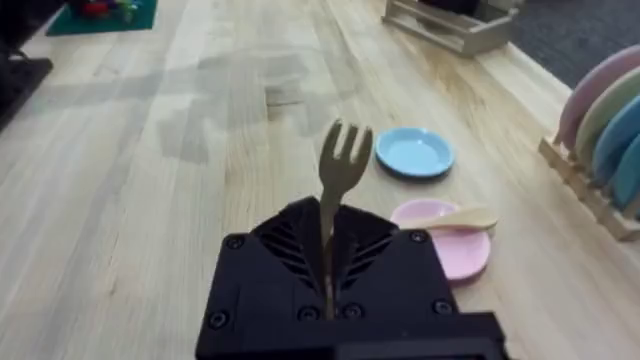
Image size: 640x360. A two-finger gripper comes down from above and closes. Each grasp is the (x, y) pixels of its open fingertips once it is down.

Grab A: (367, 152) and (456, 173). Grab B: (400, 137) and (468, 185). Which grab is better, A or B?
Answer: A

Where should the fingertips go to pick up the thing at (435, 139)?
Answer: [[369, 146], [457, 166]]

